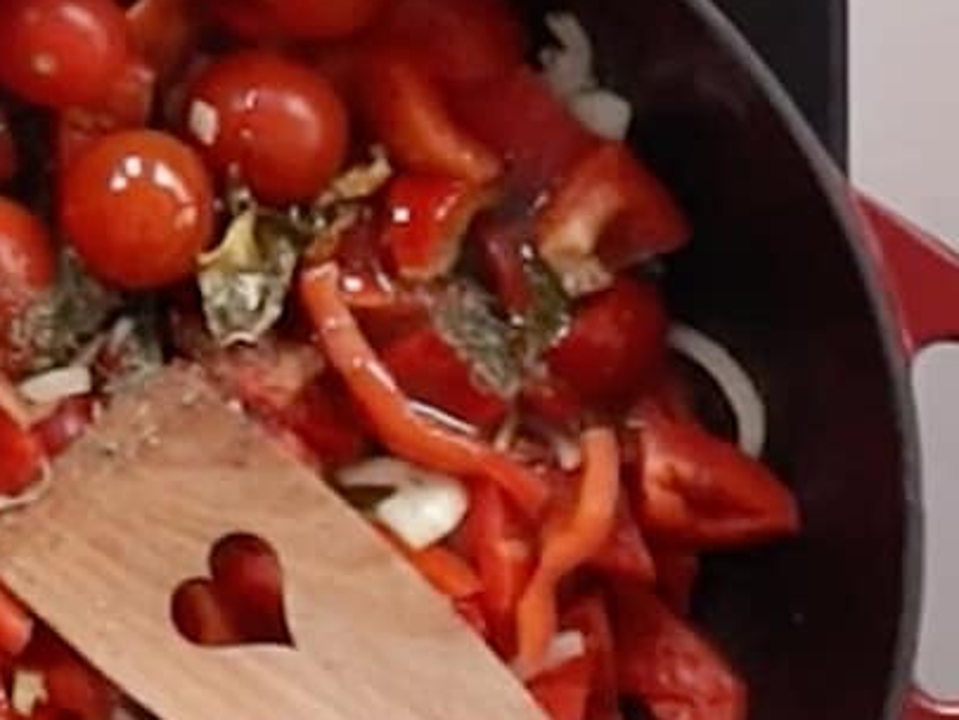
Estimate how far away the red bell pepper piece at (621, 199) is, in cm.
96.4
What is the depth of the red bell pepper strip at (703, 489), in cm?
96.1
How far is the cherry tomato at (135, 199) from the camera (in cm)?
93.7
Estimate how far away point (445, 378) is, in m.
0.958
